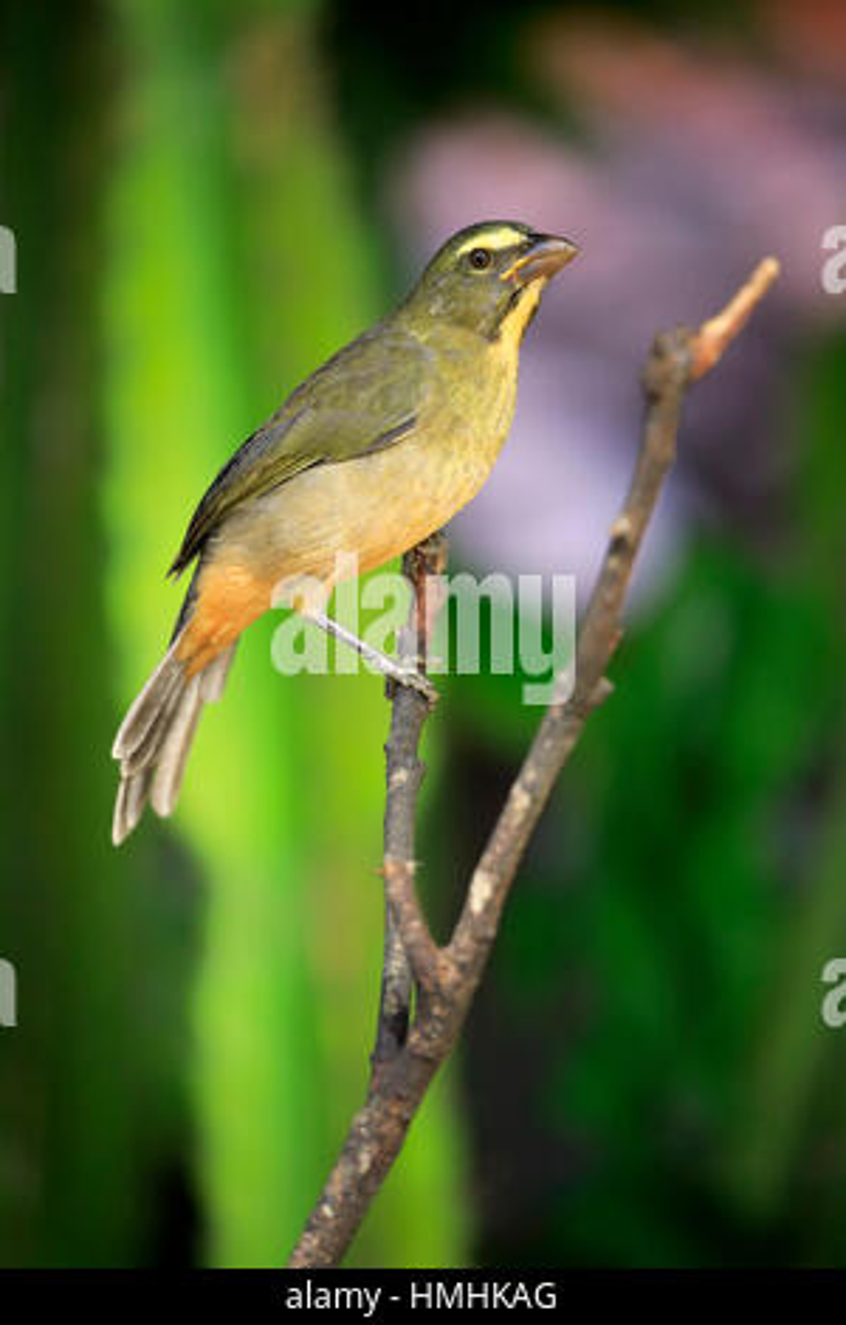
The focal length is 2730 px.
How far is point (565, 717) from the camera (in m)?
0.661
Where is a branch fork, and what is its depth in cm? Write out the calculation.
Location: (559, 731)
Opposite edges: (305, 1264), (771, 257)
Apparent size = √((771 − 305)² + (1264 − 257)²) = 1110 px
True size ≈ 27.9 cm
Depth = focal length × true size / apparent size = 2730 × 27.9 / 1110 = 68.6 cm
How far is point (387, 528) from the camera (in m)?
0.695
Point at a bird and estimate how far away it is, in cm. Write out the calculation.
Location: (345, 486)
Opposite edges: (114, 841), (537, 232)
Apparent size = √((537 − 114)² + (841 − 232)²) = 741 px
True size ≈ 19.7 cm
Depth = focal length × true size / apparent size = 2730 × 19.7 / 741 = 72.6 cm
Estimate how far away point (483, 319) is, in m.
0.727
